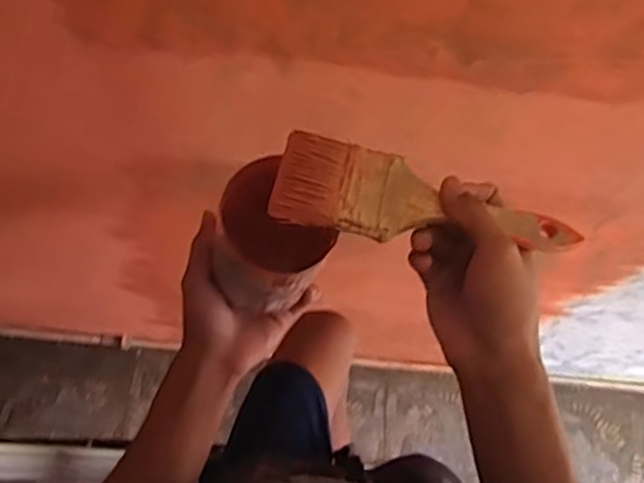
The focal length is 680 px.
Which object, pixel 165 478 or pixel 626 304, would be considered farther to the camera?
pixel 626 304

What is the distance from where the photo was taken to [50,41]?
82.9cm

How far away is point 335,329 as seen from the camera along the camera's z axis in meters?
0.983

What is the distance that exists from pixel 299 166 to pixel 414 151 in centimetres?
53.9

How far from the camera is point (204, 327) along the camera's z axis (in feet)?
1.796

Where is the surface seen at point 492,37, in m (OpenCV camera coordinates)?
(0.190, -0.227, 0.762)

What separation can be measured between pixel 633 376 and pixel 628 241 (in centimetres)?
93.0

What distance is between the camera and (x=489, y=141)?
0.943 metres

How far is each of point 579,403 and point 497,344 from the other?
6.021 ft

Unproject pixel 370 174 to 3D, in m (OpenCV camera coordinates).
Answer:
(0.032, -0.044, 0.449)

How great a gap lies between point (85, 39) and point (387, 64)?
36.6 cm

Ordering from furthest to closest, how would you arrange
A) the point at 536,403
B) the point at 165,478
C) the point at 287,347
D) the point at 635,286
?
the point at 635,286
the point at 287,347
the point at 165,478
the point at 536,403

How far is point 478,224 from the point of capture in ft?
1.403

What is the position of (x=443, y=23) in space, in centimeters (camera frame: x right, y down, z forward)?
(13.3, -23.9, 74.8)

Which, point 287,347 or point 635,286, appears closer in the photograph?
point 287,347

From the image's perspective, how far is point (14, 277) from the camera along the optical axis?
62.94 inches

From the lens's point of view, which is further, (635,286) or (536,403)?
(635,286)

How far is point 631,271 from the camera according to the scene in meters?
1.358

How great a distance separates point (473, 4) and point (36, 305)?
132.4 cm

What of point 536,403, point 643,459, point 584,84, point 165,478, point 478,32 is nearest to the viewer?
point 536,403

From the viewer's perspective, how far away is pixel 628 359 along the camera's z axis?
1.875 metres

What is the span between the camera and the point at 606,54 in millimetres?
783

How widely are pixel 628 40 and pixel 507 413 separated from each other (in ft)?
1.701
